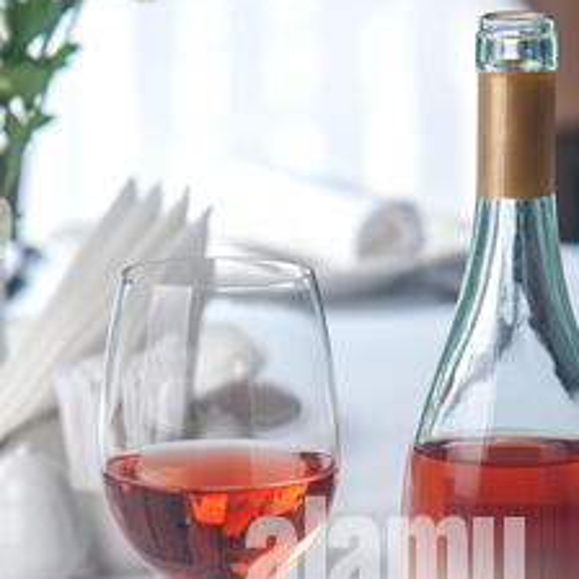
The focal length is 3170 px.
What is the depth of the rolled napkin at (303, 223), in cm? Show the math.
Edge pixels: (208, 195), (424, 245)
Real size ~ 15.7 cm
Size in the image = sqrt((424 - 208)**2 + (245 - 195)**2) = 222 px
Distance = focal length * real size / size in the image = 3170 * 15.7 / 222 = 224.2 cm
